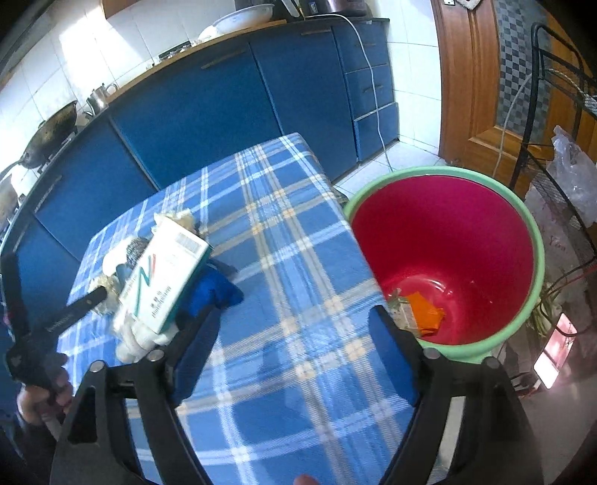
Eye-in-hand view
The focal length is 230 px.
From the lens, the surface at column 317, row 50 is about 24.5 in away.
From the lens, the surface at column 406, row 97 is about 37.3 in away.
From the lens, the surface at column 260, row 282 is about 7.9 in away.
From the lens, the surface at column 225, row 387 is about 5.8 in away.
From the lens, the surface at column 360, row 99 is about 34.6 in away.
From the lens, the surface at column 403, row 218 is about 12.5 in away.
